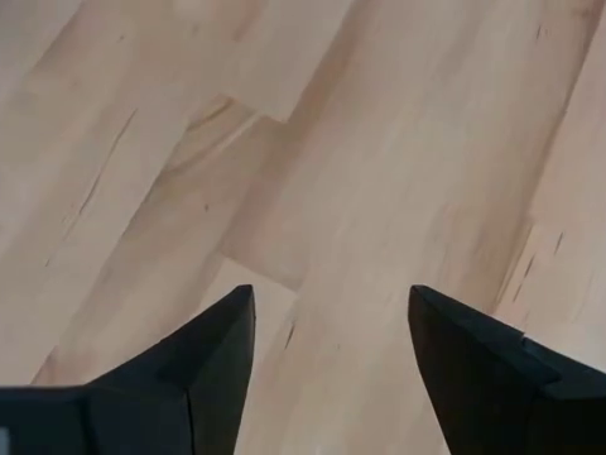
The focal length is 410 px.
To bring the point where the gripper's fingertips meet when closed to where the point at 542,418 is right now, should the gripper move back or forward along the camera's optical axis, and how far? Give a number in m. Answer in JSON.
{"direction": "back", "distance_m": 0.051}

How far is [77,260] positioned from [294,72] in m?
0.154

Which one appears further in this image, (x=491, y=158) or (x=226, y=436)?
(x=491, y=158)

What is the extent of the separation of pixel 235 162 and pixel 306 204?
0.044 m

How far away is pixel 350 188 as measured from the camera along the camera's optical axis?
219 mm

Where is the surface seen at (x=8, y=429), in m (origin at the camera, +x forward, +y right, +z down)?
(0.034, -0.025, 0.017)

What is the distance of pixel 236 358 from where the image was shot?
8.2 cm

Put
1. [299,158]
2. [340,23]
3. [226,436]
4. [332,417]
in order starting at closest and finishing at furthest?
[226,436], [332,417], [299,158], [340,23]

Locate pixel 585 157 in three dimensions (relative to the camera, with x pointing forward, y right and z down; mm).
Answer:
(232, 160, -40)

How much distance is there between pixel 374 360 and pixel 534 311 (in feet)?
0.289

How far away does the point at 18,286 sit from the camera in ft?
0.648

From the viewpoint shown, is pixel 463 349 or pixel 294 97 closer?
pixel 463 349

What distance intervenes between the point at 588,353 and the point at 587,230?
0.065 meters

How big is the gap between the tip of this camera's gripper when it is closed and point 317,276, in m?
0.099

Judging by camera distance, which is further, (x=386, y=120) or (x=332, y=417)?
(x=386, y=120)

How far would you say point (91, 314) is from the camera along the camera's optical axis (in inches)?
7.74

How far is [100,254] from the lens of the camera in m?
0.203

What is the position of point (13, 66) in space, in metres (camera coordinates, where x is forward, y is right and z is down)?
(0.223, -0.161, -0.089)

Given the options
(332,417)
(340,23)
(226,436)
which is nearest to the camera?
(226,436)

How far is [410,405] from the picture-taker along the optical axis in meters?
0.197

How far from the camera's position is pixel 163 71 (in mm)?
228

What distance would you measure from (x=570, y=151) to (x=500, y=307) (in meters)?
0.101

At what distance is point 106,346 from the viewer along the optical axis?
19.4cm

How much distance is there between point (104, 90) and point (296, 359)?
0.177 m

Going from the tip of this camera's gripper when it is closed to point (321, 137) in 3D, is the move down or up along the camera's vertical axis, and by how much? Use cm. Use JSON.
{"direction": "up", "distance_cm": 6.9}

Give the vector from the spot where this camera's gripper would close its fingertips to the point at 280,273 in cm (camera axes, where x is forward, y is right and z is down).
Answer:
(9.8, -2.0, 0.4)

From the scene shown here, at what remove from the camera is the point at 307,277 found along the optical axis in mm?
207
